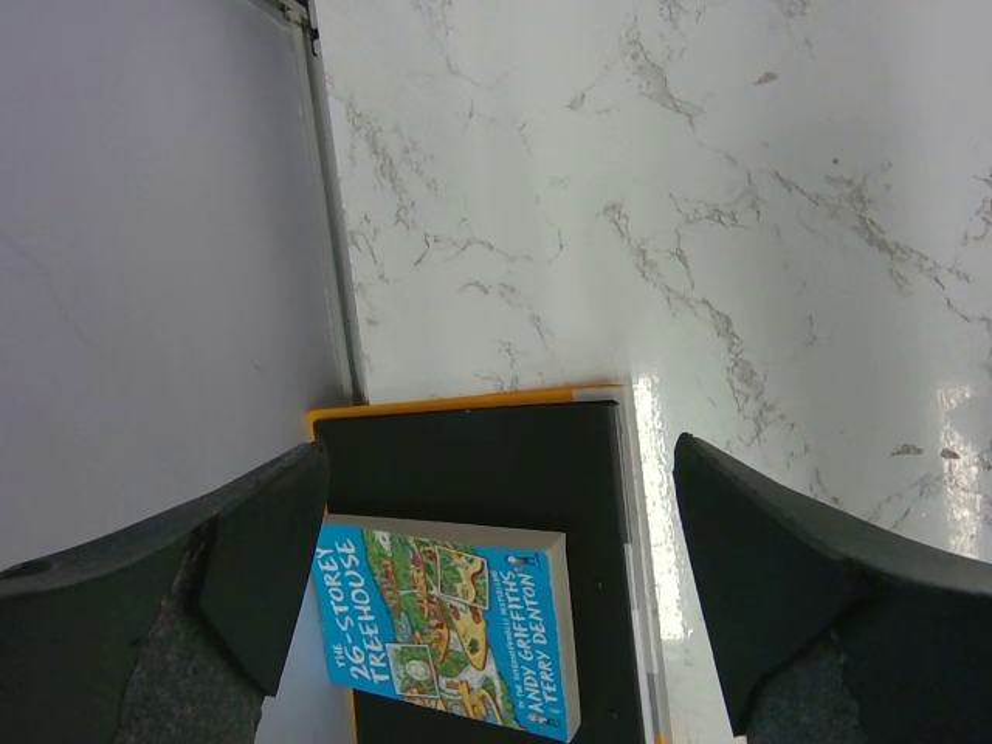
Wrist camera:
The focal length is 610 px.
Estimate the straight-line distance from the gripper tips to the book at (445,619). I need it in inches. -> 11.8 in
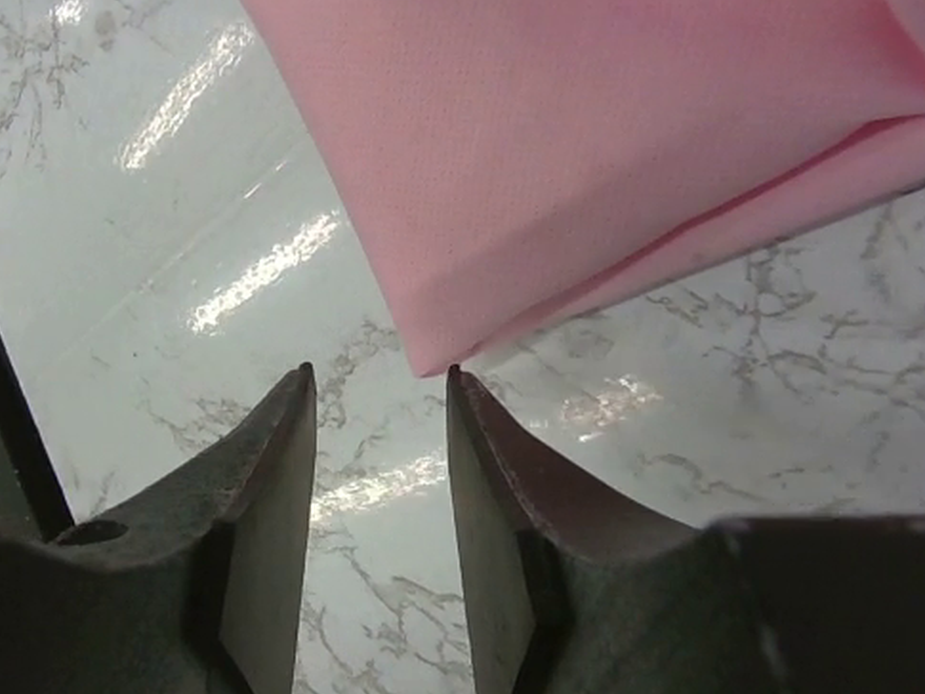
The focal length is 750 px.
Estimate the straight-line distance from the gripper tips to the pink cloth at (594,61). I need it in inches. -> 3.0 in
